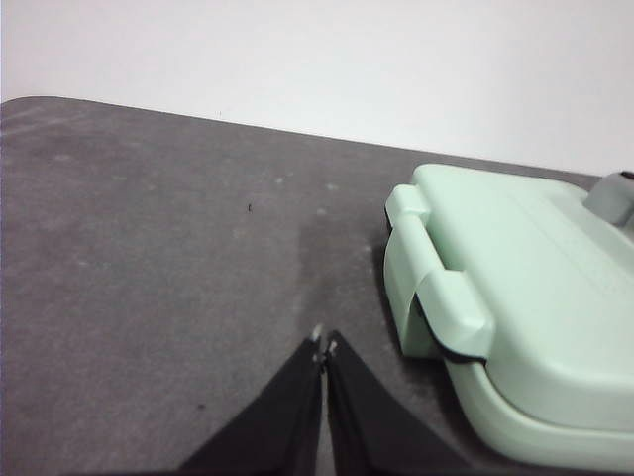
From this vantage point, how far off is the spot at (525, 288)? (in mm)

~246 millimetres

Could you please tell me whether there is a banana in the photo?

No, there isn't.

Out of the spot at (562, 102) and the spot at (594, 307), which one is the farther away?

the spot at (562, 102)

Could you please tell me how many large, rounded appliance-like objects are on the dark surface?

There is one large, rounded appliance-like object.

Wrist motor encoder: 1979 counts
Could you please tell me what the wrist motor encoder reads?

1979 counts

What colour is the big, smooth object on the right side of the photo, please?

It is a pale mint green.

